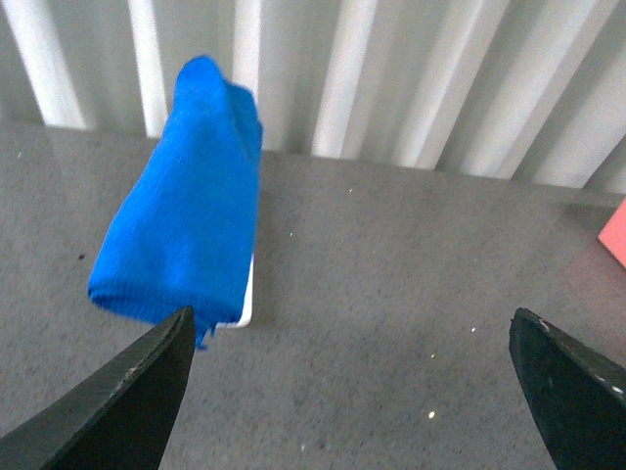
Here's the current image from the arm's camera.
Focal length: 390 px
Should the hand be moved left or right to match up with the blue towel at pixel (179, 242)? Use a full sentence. Relative to the gripper, the blue towel at pixel (179, 242) is on the left.
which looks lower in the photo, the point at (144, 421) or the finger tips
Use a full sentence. In the photo, the point at (144, 421) appears lower than the finger tips.
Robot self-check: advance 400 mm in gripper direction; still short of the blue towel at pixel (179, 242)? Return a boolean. False
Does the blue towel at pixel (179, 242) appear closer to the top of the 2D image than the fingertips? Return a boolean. True.
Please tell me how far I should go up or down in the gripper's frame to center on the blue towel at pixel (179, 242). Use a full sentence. The up/down offset of the blue towel at pixel (179, 242) from the tool axis, in the end effector's frame, is 75 mm down.
